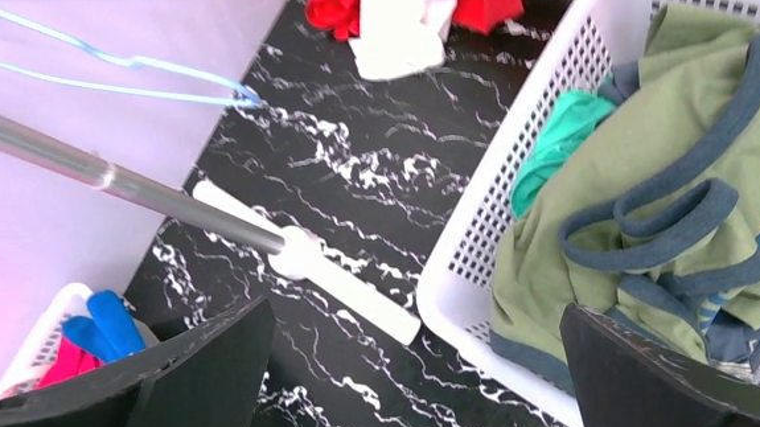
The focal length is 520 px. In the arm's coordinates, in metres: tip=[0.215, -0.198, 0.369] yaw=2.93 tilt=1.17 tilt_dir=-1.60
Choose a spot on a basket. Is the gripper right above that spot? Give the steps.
Basket: pixel (600, 33)
Where the gripper would land: (553, 357)
Offset right in the picture ~ 0.051 m
Offset up in the picture ~ 0.284 m
Picture right, in the arm's axes = (cos(yaw), sin(yaw)) = (cos(2.93), sin(2.93)) = (-0.978, 0.210)
Picture up, in the arm's axes = (-sin(yaw), cos(yaw)) = (-0.210, -0.978)
Move = offset right * picture right + offset up * picture up = 0.051 * (-0.978, 0.210) + 0.284 * (-0.210, -0.978) = (-0.110, -0.267) m
Goal = tip + move = (0.215, -0.198) + (-0.110, -0.267) = (0.105, -0.465) m
Length of the move = sqrt((-0.110)**2 + (-0.267)**2) = 0.289 m
Lined up (within 0.02 m)? 0.289 >= 0.02, so no
